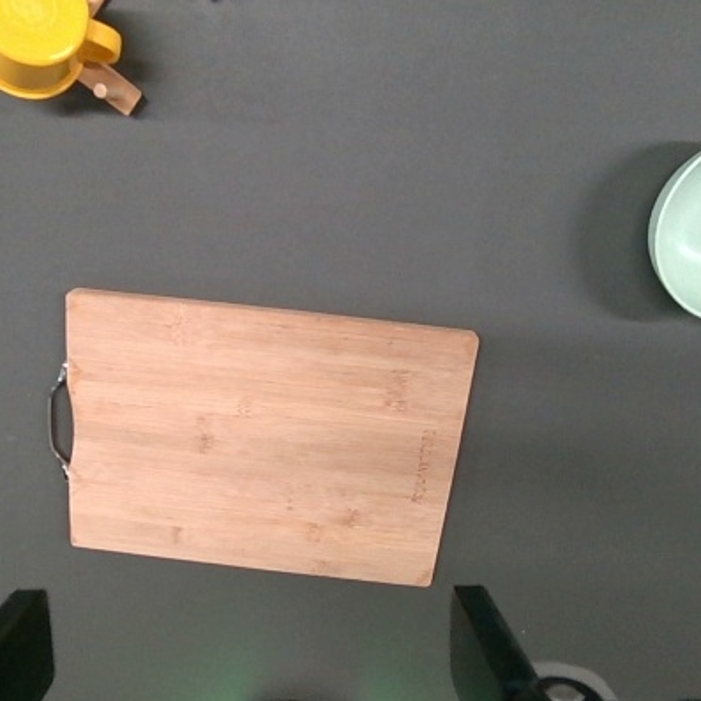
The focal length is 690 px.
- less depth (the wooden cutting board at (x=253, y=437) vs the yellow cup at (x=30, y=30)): The yellow cup.
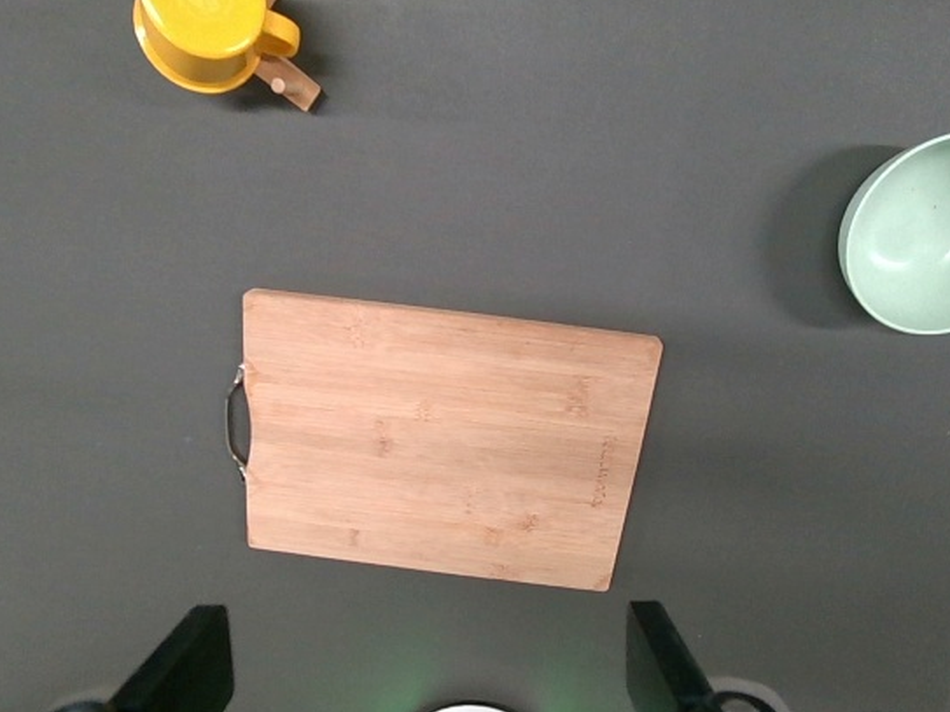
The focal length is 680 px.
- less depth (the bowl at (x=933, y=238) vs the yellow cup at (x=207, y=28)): The yellow cup.
